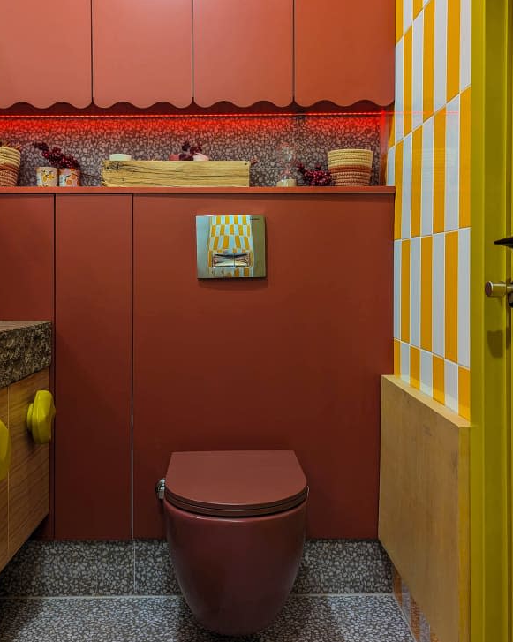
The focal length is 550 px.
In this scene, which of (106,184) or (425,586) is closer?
(425,586)

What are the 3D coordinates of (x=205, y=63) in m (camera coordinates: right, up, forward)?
(-0.18, 0.88, 1.85)

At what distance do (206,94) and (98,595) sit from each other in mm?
1740

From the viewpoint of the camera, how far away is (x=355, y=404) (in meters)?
1.88

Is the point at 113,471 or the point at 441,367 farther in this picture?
the point at 113,471

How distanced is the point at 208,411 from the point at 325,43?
1309mm

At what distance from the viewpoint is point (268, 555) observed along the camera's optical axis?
1.37 meters

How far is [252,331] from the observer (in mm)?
1855

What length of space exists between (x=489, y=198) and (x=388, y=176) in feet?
2.60

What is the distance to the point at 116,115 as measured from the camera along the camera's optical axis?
2.01 m

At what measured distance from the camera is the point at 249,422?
6.11ft

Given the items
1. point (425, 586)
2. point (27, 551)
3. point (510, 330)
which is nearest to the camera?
point (510, 330)

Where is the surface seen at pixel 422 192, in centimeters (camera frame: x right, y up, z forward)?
(48, 38, 161)

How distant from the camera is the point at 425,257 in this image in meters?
1.59

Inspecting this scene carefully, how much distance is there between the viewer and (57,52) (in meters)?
1.83

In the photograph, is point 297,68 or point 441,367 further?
point 297,68

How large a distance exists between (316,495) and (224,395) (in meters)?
0.47

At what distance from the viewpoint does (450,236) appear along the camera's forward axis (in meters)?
1.42

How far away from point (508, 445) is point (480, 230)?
0.46 m

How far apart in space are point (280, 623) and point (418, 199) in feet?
4.44

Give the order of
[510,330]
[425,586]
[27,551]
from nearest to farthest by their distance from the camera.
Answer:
[510,330] → [425,586] → [27,551]

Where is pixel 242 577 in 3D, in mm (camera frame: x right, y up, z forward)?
(-36, -631, 1358)

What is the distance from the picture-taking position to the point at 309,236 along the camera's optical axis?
1855 millimetres
